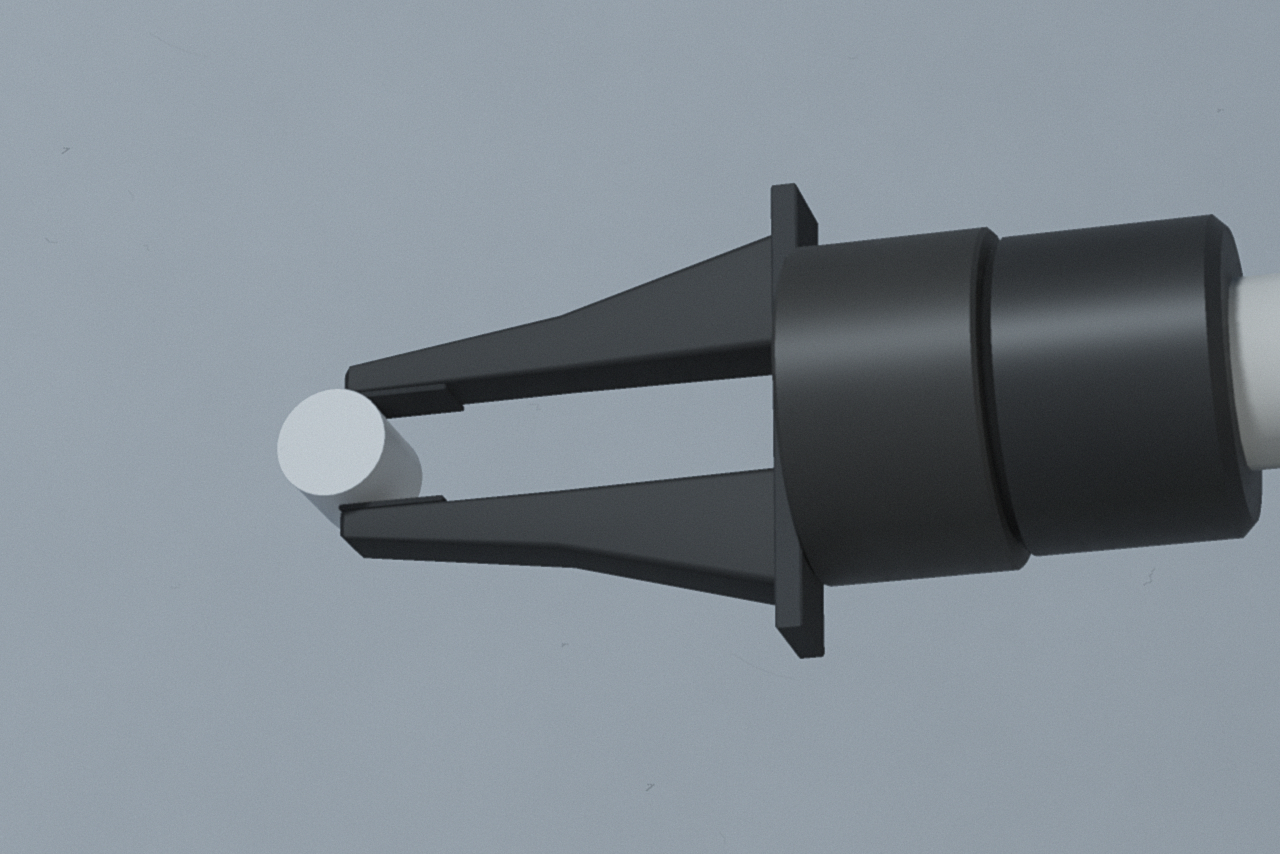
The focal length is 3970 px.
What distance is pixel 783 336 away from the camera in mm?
831

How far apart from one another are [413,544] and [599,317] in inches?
2.55

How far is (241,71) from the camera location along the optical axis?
1.218 metres

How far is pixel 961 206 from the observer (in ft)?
3.961

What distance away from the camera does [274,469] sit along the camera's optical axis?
116.6 cm

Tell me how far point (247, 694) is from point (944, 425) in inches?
14.67

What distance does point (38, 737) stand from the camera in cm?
113.1

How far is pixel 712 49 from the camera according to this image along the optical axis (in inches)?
48.26

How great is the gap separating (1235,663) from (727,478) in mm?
340

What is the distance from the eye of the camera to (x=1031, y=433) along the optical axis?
2.682 feet

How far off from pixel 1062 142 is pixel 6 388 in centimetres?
32.8

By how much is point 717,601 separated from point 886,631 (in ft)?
0.163

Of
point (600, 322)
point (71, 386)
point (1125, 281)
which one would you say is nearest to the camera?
point (1125, 281)

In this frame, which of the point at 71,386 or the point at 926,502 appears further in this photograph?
the point at 71,386

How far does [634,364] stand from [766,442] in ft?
1.002

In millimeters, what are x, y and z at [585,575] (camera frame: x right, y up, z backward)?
(-16, -43, -1156)

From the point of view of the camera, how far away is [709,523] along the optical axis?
851 mm

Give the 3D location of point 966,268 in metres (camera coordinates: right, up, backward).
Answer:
(0.068, 0.033, -0.829)

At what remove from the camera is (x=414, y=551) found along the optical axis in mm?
877

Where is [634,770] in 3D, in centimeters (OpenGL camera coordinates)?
(-0.2, -9.8, -113.3)

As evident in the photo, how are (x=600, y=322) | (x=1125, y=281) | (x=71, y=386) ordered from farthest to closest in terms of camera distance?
(x=71, y=386) > (x=600, y=322) > (x=1125, y=281)
